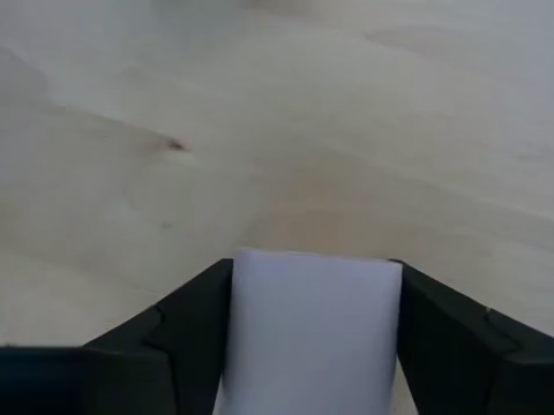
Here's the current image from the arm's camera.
farther-by the spot at pixel 453,59 vs the spot at pixel 200,371 (inches): 1.4
farther-by the spot at pixel 462,276 vs the white block at 316,334 (inches): 0.9
the spot at pixel 227,96 z distance from camera (inches): 4.3
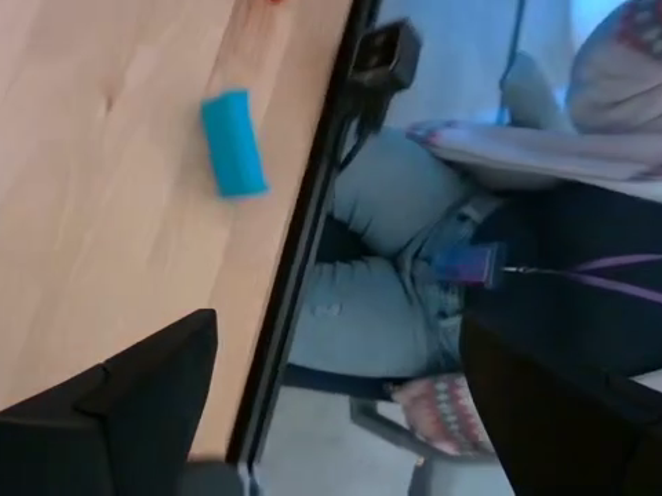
farther-by the spot at pixel 331,25 vs the teal bar at 232,142 (inches): 3.9
the spot at pixel 162,316 z distance from camera (inches): 10.3
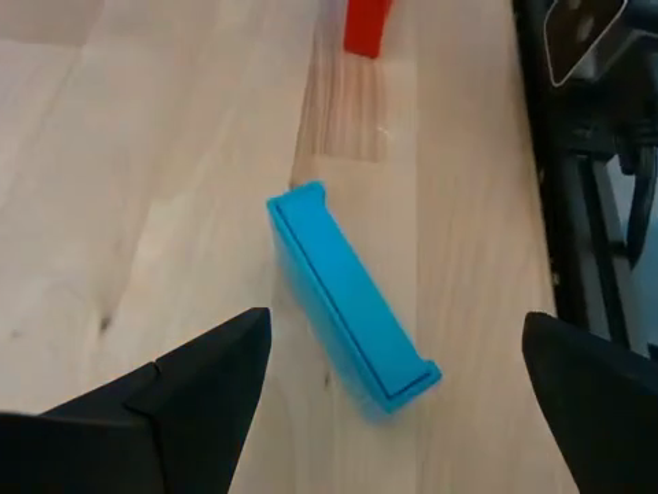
the teal bar at 350,298 z distance from camera (inches): 4.3
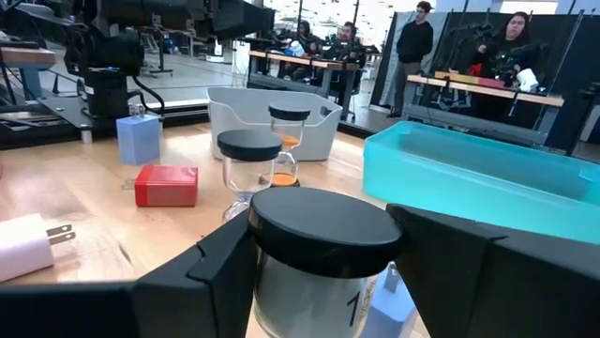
the spot at pixel 564,35 z distance from camera (inches): 112.8
